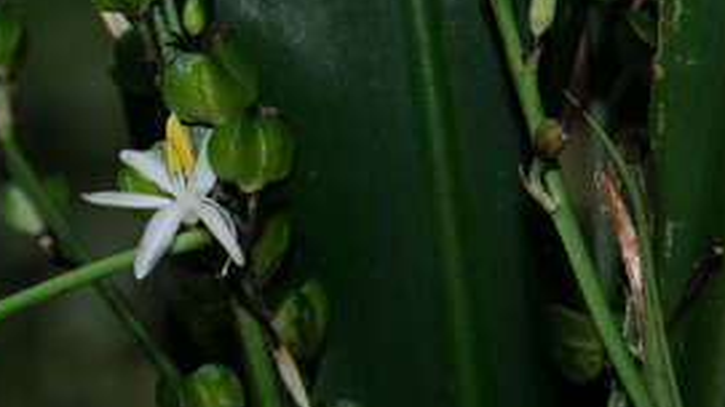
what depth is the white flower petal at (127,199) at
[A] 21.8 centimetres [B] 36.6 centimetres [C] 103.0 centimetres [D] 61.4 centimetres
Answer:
[A]
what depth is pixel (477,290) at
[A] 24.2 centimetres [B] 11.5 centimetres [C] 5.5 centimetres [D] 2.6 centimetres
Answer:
[A]
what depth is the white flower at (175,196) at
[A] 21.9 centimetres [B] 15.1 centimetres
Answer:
[A]
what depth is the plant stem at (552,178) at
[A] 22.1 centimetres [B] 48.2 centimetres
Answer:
[A]
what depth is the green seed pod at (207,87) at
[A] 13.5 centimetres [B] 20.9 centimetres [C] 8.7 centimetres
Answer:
[B]
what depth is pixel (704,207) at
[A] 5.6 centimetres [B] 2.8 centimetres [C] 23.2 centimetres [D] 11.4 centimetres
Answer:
[C]
